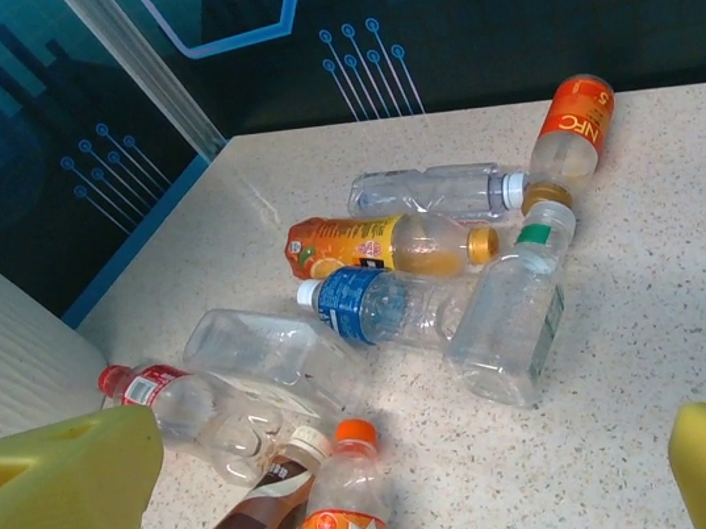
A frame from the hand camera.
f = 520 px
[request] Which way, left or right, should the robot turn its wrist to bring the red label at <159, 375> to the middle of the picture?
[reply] left
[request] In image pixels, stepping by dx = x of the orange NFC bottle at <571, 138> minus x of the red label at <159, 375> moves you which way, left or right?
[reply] right
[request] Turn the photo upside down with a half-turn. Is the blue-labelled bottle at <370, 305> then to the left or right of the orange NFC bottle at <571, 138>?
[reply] right
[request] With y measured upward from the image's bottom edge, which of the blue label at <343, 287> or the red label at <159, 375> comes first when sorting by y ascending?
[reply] the red label
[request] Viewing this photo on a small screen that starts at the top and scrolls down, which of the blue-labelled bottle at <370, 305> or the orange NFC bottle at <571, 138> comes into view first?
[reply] the orange NFC bottle
